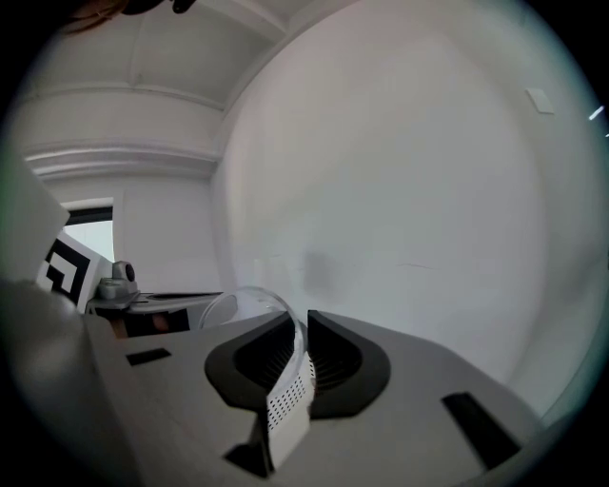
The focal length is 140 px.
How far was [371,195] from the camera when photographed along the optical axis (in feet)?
1.298

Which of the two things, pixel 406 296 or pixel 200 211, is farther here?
pixel 200 211

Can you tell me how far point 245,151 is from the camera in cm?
83.3

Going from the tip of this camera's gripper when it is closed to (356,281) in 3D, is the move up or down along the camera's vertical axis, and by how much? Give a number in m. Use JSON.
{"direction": "down", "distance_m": 0.081}

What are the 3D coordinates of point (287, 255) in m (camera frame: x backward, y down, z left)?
(-0.660, 0.067, 0.080)

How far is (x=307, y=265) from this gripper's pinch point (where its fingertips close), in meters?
0.485

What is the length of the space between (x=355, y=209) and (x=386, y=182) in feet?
0.410

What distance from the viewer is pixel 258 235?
805 millimetres

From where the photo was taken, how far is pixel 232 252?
3.586 ft

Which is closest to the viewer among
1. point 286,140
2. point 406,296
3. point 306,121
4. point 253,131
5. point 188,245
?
point 406,296

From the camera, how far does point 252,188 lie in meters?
0.799

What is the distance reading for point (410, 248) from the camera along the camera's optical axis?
342 millimetres

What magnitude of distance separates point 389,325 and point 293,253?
18.22 inches

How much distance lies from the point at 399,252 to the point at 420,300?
15.4cm

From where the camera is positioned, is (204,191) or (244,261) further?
(204,191)

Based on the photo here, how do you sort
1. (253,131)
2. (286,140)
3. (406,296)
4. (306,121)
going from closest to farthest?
(406,296), (306,121), (286,140), (253,131)

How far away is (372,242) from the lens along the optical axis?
0.411m

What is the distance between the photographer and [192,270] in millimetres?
1274

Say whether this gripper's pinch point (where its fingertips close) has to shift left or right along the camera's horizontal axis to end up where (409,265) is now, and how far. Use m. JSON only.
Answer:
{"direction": "right", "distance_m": 0.298}

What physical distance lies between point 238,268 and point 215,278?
0.659m

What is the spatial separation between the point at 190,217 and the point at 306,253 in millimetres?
1450

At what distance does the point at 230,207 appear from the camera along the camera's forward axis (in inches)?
40.65

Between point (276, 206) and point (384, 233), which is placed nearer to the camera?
point (384, 233)

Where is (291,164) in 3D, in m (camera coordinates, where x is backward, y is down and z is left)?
(-0.582, -0.336, 0.058)

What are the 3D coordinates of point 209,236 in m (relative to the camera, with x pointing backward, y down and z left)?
(-1.440, -0.052, 1.065)

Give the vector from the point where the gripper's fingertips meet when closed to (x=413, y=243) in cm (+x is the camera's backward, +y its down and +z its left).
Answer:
(-22.9, -4.8, -30.0)

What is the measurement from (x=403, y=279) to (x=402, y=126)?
0.440 metres
